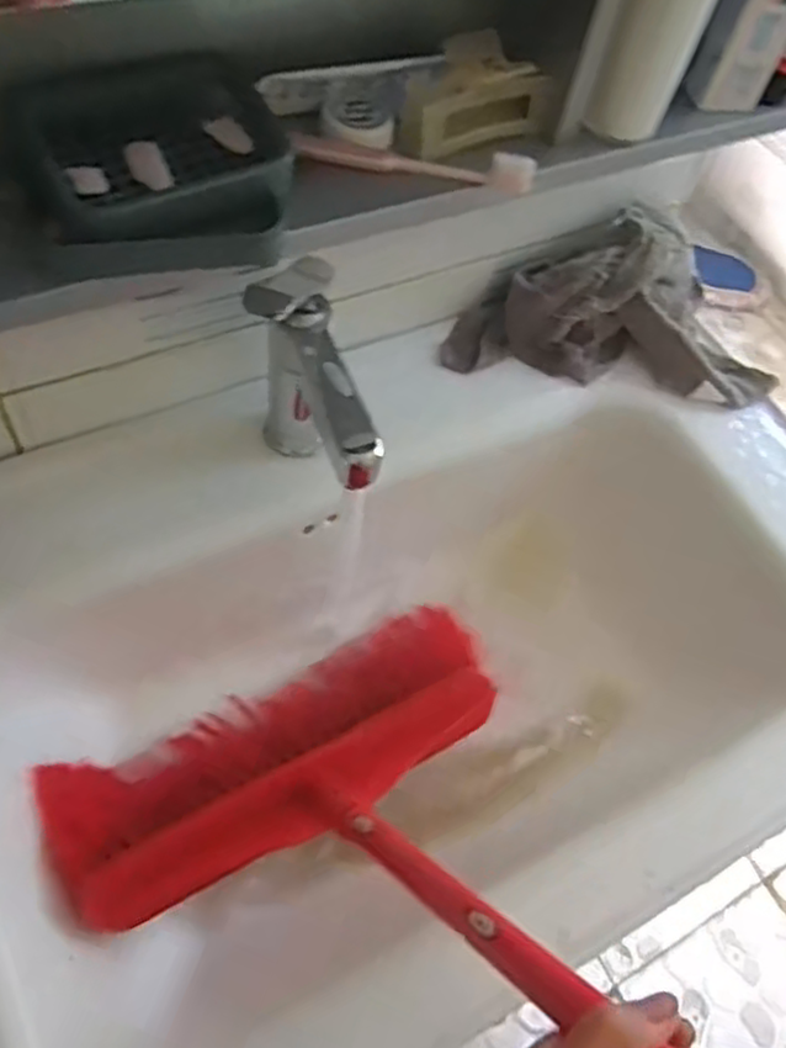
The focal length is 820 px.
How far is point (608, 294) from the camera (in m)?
0.67
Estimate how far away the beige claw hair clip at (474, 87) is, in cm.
45.0
